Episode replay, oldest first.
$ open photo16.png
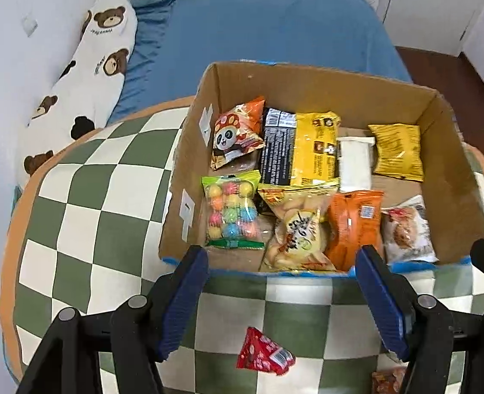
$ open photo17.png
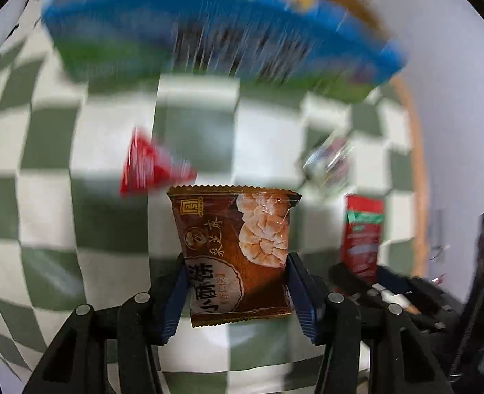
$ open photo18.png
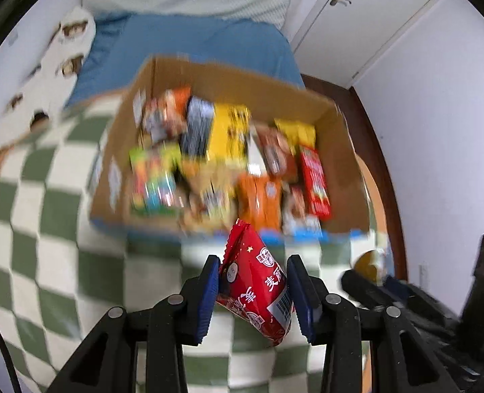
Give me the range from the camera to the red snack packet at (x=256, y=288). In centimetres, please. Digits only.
10
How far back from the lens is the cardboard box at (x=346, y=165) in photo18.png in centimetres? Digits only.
31
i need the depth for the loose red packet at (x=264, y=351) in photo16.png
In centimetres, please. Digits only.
25
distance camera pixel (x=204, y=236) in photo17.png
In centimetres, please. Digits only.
10
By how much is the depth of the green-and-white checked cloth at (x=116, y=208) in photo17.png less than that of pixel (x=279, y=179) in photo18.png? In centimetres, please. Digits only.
13
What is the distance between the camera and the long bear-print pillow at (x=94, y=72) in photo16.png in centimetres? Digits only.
89
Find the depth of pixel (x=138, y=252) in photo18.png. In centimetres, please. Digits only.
24
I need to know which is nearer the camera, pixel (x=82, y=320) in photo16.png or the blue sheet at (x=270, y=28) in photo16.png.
pixel (x=82, y=320) in photo16.png
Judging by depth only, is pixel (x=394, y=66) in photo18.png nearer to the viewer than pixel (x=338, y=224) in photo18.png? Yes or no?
No
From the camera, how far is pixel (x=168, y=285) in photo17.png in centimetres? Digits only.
8
